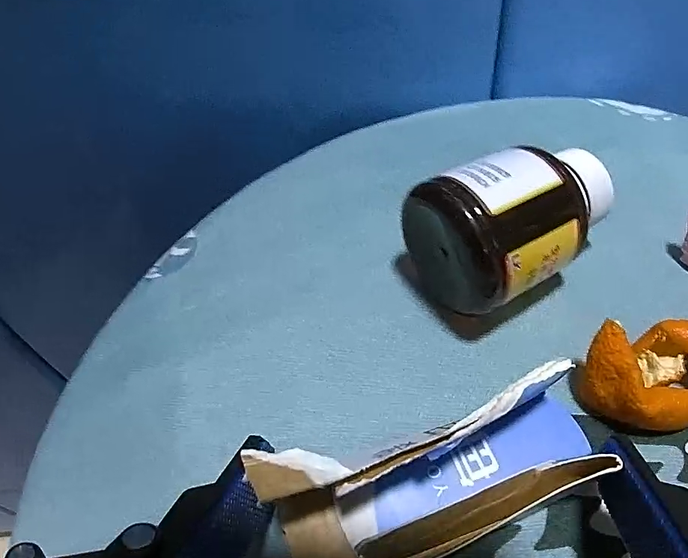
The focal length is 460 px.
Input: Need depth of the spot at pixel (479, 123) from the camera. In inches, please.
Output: 8.9in
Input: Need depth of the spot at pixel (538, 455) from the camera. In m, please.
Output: 0.105m
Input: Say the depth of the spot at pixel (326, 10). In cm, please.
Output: 19.6cm
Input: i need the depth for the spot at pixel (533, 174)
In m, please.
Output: 0.123m
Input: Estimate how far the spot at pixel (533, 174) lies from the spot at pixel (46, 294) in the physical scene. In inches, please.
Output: 12.0in
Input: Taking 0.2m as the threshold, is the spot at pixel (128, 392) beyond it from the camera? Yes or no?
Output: no
